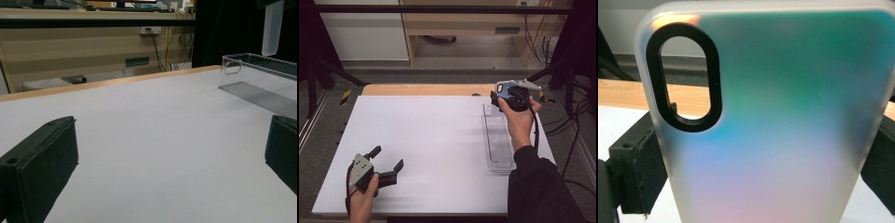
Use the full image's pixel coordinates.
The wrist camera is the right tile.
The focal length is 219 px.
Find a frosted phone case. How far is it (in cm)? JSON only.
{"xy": [780, 122], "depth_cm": 6.5}
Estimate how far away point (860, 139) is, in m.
0.067
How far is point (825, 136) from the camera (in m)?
0.067
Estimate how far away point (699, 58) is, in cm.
158.6
